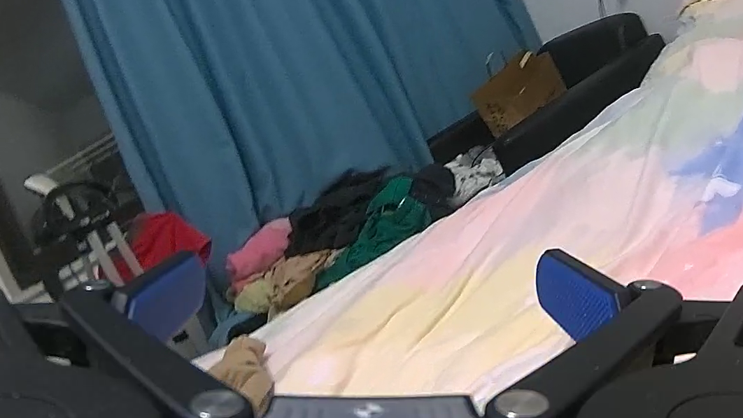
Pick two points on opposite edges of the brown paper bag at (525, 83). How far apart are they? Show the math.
Physical span ≈ 31.3 cm
Opposite edges: (479, 115), (554, 64)
Span in the image = sqrt((554 - 479)^2 + (115 - 64)^2) = 91 px
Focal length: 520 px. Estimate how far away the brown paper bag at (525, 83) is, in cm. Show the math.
Distance = focal length * physical span / span in the image = 520 * 31.3 / 91 = 178.9 cm
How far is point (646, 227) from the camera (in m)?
0.499
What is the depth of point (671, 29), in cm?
141.6
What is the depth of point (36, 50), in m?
1.778
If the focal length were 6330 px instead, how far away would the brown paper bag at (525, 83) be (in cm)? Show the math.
Distance = focal length * physical span / span in the image = 6330 * 31.3 / 91 = 2177.2 cm
